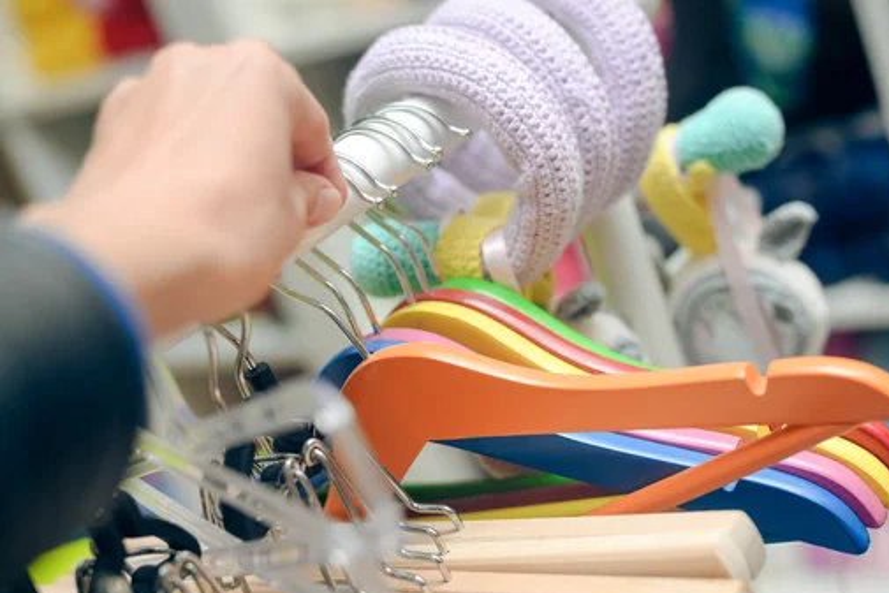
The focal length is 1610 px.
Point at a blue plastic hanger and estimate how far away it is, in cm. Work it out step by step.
Position in the image: (652, 465)
Endpoints: (319, 375), (868, 534)
Size in pixels = sqrt((868 - 319)^2 + (534 - 375)^2) = 572 px
True size ≈ 20.6 cm
Distance from the camera = focal length * true size / size in pixels = 1610 * 20.6 / 572 = 58.0 cm
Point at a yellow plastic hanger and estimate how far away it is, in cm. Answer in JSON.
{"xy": [544, 361], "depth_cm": 61.2}
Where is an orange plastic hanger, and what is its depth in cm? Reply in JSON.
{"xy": [618, 402], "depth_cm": 54.5}
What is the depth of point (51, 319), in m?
0.406
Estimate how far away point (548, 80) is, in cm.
63.4
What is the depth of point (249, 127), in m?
0.460
